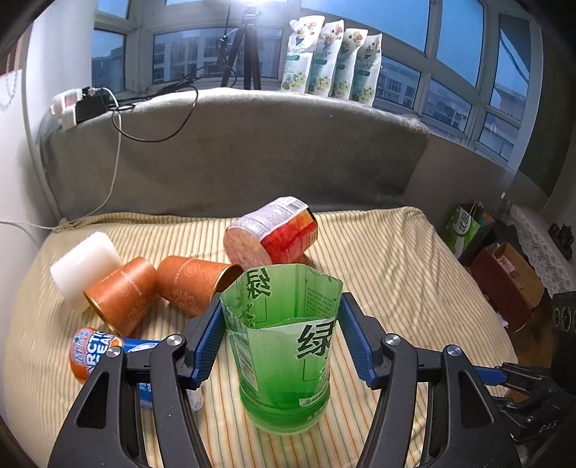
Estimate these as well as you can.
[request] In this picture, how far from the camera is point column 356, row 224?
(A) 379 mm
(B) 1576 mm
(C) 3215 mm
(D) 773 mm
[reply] (A)
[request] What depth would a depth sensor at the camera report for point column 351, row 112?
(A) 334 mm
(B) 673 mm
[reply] (A)
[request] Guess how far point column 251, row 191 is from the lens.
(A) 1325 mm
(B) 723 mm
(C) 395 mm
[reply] (C)
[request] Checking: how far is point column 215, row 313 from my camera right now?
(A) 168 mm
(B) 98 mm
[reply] (B)
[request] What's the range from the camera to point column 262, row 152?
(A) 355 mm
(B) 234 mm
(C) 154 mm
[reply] (A)
